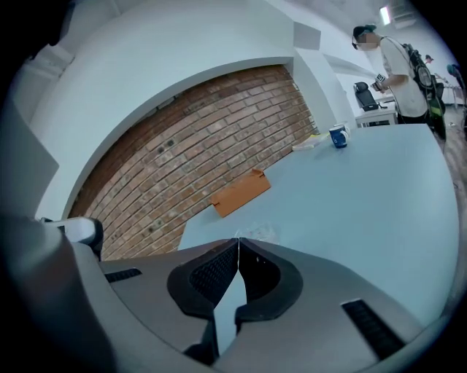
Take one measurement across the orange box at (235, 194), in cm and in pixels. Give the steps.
Real span ≈ 23.4 cm
Opposite edges: (215, 208), (265, 176)
Span in pixels = √((265 − 215)² + (208 − 176)²) = 59 px
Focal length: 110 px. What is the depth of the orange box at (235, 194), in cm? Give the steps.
Distance = focal length × real span ÷ span in pixels = 110 × 23.4 ÷ 59 = 43.6 cm
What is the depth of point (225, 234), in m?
0.343
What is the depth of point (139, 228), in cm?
57.8
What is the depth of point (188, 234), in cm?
46.7
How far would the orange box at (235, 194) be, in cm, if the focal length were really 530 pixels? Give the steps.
Distance = focal length × real span ÷ span in pixels = 530 × 23.4 ÷ 59 = 210.2 cm
